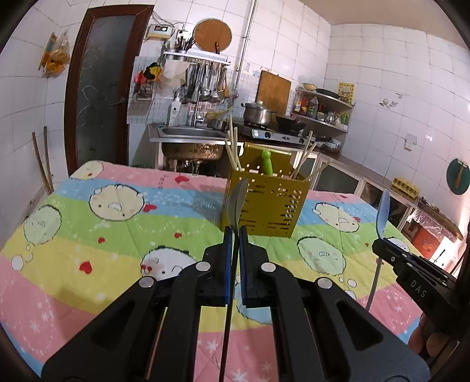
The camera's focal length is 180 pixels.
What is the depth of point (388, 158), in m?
1.429
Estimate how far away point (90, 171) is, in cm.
41.3
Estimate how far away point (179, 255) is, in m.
0.270
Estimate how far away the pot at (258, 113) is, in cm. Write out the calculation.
Physical size ≈ 23.7 cm
Edge pixels: (243, 112), (272, 115)
Size in pixels = √((272 − 243)² + (115 − 112)²) = 29 px
Distance from the camera = focal length × physical size / size in pixels = 180 × 23.7 / 29 = 147.1 cm
